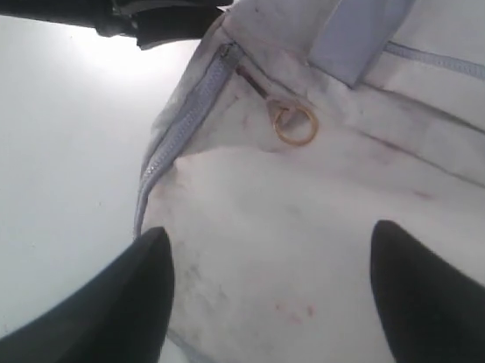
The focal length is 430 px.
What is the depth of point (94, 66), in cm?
61.7
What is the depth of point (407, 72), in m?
0.270
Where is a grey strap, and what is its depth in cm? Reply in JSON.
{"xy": [377, 1], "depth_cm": 27.5}
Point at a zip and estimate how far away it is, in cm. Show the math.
Position in the image: (200, 101)
Edges: (167, 129), (188, 141)
Apparent span = √((188 - 167)² + (141 - 129)²) = 24 px
Real span ≈ 1.7 cm
Distance from the camera = focal length × real span / apparent span = 430 × 1.7 / 24 = 30.5 cm
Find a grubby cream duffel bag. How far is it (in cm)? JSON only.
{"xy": [340, 175], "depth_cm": 27.1}
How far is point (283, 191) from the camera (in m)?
0.279
